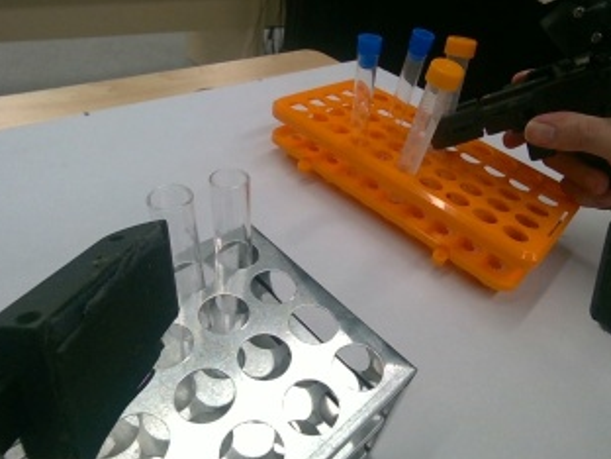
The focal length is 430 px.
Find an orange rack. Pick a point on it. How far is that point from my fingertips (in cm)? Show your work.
Where the fingertips would meet: at (376, 235), depth ≈ 11.2 cm
Orange rack: at (478, 204), depth ≈ 29.9 cm
Forward = object depth − fingertip depth = 29.9 − 11.2 = 18.7 cm
Right of the fingertips ≈ 8.9 cm
Down from the fingertips ≈ -1.8 cm
Distance = √(forward² + right² + down²) = √(18.7² + 8.9² + (-1.8)²) = 20.8 cm
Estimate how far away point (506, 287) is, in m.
0.284
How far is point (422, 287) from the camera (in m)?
0.296
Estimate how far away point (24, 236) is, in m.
0.263
